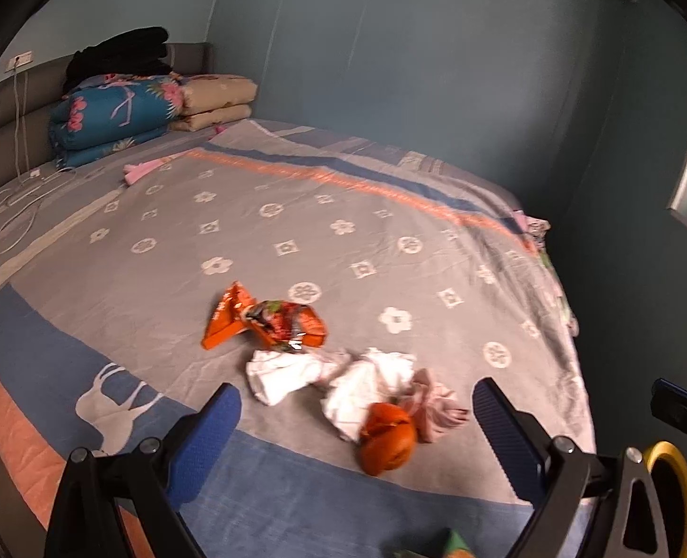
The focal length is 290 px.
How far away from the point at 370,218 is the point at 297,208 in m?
0.154

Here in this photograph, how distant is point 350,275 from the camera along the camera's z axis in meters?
0.458

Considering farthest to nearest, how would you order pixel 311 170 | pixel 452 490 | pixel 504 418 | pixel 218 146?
pixel 218 146 > pixel 311 170 > pixel 452 490 > pixel 504 418

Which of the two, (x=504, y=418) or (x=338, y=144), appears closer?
(x=504, y=418)

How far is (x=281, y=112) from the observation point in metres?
1.670

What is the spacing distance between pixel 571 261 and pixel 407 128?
1130 mm

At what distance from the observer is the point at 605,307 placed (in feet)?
2.425

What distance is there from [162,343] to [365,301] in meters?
0.283

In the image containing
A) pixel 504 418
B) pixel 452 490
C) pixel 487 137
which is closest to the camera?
pixel 504 418

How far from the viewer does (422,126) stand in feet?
4.666

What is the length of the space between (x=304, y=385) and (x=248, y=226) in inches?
13.52

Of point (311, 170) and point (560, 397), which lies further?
point (311, 170)

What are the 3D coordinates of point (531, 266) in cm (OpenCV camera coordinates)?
(40.7, -3.5, 53.6)

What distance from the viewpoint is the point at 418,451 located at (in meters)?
0.246

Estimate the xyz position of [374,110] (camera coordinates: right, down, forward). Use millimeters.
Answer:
(166, -977, 1473)

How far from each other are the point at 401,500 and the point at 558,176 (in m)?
1.711

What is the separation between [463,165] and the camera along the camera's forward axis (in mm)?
1439

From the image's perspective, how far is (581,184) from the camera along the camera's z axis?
115.3 centimetres

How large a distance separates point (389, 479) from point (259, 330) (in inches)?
7.81

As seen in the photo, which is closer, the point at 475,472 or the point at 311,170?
the point at 475,472

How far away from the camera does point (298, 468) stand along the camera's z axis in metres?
0.215

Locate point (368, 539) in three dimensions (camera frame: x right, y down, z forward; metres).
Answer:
(0.018, 0.214, 0.167)

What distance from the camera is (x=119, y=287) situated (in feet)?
1.132
